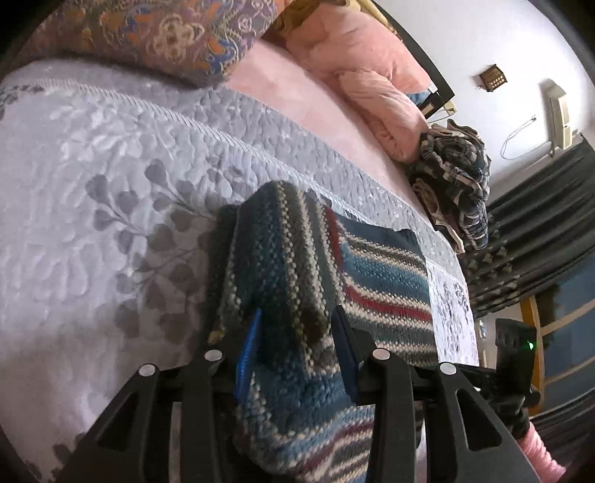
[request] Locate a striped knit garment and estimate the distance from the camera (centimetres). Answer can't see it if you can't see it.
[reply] (x=376, y=275), 18 centimetres
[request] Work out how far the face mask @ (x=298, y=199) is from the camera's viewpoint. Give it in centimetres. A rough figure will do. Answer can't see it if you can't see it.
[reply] can't see it
